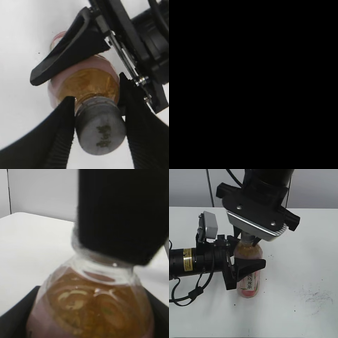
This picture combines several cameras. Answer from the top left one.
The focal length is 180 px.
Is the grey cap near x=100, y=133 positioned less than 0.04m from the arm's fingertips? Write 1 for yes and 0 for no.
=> 1
